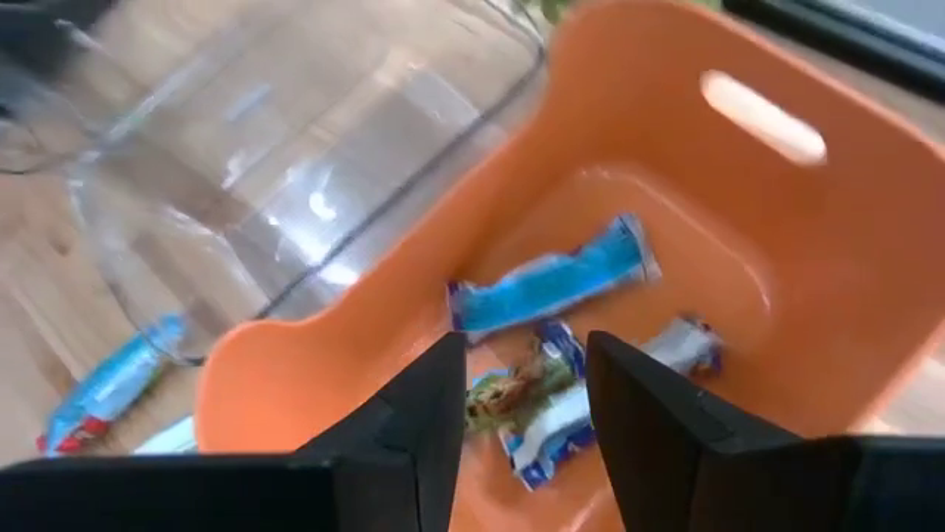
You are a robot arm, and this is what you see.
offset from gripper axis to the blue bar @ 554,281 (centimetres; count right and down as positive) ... (3.5, 5.1)
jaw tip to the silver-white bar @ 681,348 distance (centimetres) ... 18.9
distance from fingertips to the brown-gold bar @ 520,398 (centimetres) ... 17.0
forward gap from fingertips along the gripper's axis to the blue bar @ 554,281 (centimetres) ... 16.5
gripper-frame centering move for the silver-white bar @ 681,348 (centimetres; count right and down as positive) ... (10.3, 8.0)
